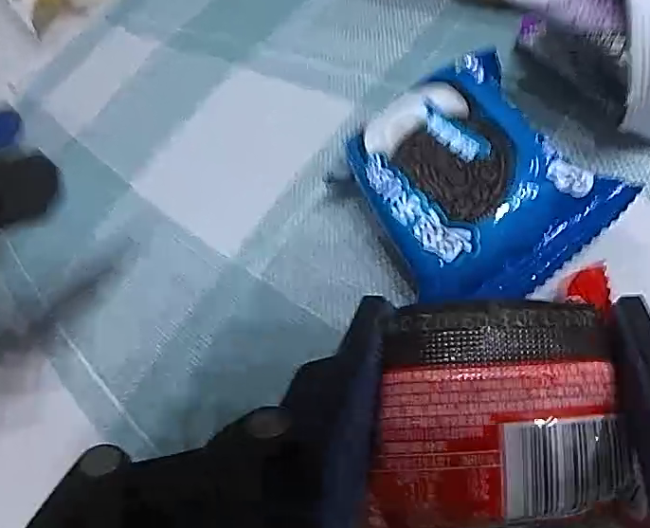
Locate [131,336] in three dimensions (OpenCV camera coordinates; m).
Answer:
(-0.067, 0.025, 0.190)

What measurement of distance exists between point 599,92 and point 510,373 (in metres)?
0.076

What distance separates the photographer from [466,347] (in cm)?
10.3

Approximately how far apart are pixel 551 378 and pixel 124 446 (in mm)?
131

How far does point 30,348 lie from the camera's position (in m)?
0.210

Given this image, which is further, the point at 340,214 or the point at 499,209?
the point at 340,214

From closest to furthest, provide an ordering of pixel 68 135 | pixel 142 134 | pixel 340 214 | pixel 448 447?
pixel 448 447
pixel 340 214
pixel 142 134
pixel 68 135

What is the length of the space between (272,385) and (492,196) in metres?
0.077

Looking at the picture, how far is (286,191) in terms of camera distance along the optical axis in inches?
7.59

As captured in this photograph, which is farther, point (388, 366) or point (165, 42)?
point (165, 42)

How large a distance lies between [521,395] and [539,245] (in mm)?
39

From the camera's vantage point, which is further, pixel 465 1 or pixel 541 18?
pixel 465 1

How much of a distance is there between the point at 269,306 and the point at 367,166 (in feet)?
0.172

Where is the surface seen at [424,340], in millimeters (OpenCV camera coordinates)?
(18, 14, 106)

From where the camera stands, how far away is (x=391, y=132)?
144mm

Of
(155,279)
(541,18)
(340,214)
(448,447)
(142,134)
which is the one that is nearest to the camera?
(448,447)

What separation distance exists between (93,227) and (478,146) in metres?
0.167

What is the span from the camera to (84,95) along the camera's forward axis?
30.1cm

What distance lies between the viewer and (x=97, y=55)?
32.4 cm

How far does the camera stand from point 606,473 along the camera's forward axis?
0.089 metres

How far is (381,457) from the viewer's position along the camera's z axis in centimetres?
9.9

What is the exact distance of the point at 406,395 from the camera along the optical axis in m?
0.101

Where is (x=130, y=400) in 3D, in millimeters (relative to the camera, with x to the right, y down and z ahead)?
(-64, 44, 176)
